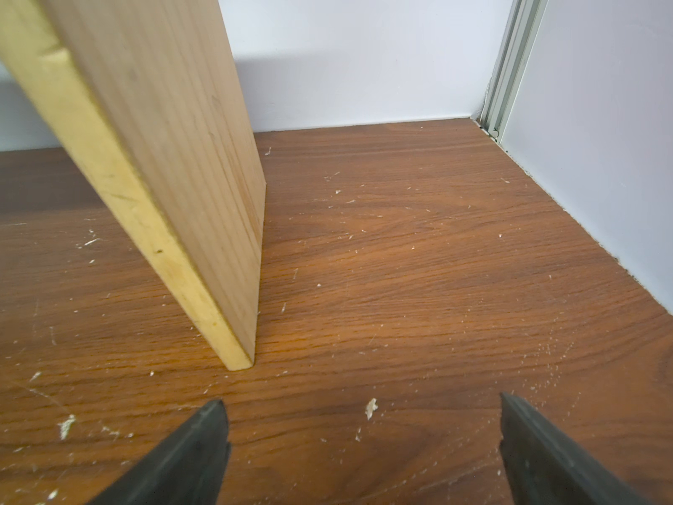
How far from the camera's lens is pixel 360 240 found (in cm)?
27.7

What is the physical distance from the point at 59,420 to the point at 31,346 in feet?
0.225

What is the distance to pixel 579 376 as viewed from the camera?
0.592 ft

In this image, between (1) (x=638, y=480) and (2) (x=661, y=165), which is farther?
(2) (x=661, y=165)

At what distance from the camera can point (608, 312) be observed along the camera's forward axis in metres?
0.216

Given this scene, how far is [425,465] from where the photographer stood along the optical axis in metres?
0.151

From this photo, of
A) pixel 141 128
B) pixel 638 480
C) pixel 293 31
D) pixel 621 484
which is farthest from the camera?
pixel 293 31

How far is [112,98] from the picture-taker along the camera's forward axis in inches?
3.61

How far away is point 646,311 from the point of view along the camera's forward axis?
0.219 metres

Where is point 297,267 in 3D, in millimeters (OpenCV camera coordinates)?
(-34, 13, 253)

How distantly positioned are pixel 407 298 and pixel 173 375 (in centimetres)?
17.4

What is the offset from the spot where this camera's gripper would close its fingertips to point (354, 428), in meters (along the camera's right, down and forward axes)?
(0.006, 0.045, 0.069)

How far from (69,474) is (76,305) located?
123 millimetres

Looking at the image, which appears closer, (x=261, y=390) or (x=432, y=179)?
(x=261, y=390)

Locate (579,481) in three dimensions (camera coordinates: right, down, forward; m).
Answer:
(0.048, 0.042, 0.053)

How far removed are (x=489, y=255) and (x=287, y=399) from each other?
21.2cm

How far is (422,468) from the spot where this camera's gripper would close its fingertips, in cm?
9.0

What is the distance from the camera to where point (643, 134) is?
0.270m

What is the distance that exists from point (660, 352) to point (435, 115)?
1.311 ft

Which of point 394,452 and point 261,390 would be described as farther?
point 261,390

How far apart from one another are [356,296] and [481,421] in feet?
0.372

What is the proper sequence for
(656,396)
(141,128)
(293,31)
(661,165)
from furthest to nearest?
(293,31) > (661,165) > (656,396) > (141,128)

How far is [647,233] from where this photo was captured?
0.884 feet

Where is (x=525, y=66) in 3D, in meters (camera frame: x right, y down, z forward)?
(0.280, -0.256, 0.406)

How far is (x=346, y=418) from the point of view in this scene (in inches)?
6.61

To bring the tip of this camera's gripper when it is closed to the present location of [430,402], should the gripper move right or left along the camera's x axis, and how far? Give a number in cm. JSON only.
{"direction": "right", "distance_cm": 5.4}

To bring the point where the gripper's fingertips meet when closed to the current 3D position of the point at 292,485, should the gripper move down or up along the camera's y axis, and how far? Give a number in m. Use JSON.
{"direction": "down", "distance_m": 0.062}
